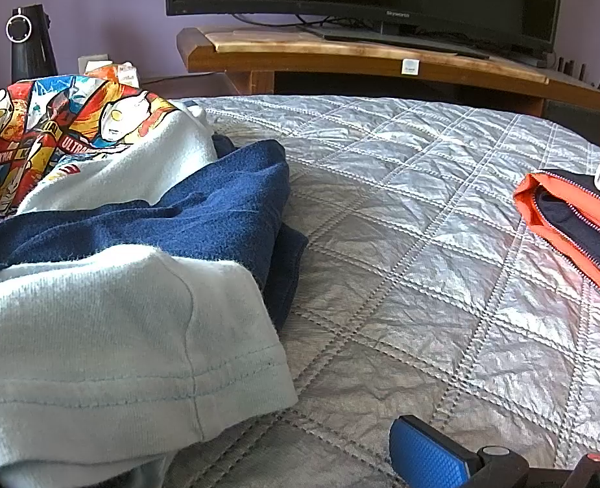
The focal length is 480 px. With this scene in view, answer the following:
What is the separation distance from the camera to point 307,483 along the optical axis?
0.385 feet

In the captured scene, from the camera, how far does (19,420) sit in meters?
0.066

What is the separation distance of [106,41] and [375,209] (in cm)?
125.2

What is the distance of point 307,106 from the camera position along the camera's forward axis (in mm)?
419

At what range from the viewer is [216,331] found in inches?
4.06

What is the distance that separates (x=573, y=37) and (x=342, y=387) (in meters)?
1.740

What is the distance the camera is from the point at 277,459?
0.405 ft

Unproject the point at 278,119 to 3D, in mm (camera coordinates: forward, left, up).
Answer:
(380, 15, 101)

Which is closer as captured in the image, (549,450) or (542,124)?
(549,450)

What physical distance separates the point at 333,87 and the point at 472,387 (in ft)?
2.713

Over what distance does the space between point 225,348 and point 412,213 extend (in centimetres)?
18.0

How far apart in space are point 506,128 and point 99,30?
117.0cm

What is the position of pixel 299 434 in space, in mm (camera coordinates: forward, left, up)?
(131, -1, -54)

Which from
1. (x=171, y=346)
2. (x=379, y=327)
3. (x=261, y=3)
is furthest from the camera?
(x=261, y=3)

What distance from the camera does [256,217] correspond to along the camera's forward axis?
0.173 m

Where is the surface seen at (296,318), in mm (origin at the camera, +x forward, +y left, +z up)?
(176, 1, -27)

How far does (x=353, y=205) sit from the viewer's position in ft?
0.854

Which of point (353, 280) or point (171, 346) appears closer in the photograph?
point (171, 346)

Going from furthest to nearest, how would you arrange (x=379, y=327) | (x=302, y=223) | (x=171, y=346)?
(x=302, y=223) > (x=379, y=327) > (x=171, y=346)

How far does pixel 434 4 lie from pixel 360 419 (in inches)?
40.63

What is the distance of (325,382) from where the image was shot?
15.1 cm

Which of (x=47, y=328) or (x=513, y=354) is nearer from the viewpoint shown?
(x=47, y=328)

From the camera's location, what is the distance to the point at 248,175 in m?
0.213
